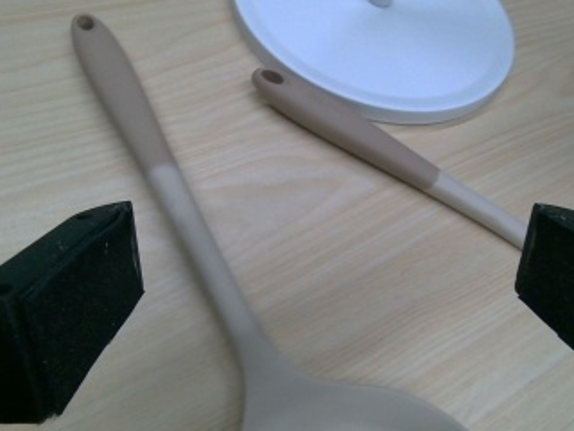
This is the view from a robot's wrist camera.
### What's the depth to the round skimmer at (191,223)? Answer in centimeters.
17.2 cm

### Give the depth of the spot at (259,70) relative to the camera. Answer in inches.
8.7 in

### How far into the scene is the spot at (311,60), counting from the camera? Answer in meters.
0.239 m

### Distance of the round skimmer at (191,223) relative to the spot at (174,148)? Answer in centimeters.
5.5 cm

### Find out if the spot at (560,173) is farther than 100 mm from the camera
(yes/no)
Yes

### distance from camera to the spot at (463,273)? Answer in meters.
0.201 m

